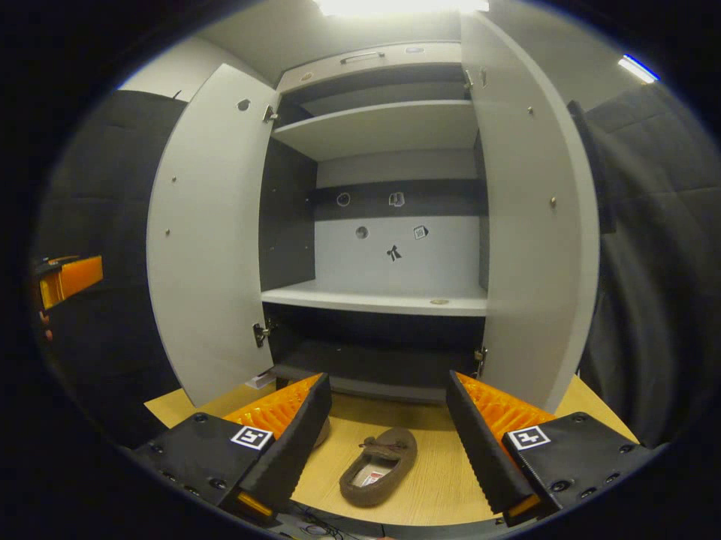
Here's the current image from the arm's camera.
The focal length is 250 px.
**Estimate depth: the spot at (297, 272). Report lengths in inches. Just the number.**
26.0

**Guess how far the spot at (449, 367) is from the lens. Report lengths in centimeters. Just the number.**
45.8

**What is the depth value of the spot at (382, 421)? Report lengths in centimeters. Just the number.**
42.8

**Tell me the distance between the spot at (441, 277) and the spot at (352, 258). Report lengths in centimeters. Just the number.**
26.3

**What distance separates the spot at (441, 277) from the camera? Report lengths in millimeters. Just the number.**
635

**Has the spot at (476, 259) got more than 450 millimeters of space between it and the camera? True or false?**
true

